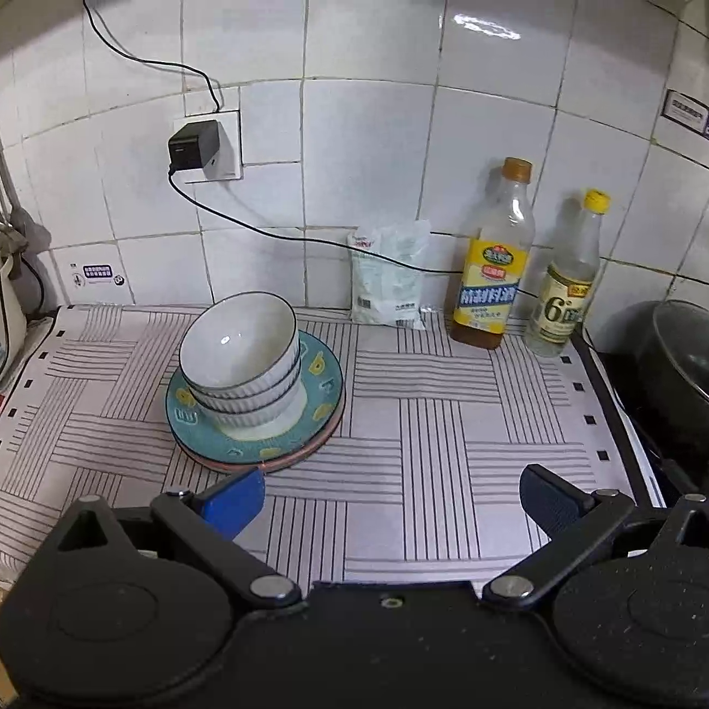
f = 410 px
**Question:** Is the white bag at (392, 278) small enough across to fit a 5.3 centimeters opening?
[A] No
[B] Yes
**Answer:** A

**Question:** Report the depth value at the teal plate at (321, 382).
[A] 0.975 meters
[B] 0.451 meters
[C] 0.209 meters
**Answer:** B

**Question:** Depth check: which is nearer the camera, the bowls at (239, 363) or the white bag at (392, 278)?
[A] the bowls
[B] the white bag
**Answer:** A

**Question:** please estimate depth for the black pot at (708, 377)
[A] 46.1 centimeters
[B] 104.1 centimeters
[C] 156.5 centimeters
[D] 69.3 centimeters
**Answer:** A

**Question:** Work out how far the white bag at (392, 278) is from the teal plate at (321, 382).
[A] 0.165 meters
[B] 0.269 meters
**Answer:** A

